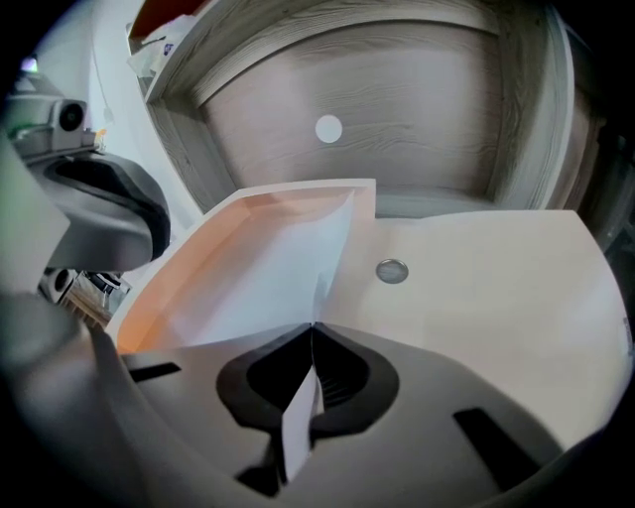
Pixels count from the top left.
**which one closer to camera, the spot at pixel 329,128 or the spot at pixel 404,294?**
the spot at pixel 404,294

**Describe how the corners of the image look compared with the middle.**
Much darker, nearly black

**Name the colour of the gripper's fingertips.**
The gripper's fingertips are black.

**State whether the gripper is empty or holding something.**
Holding something thin

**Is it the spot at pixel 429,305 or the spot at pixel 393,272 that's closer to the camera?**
the spot at pixel 429,305

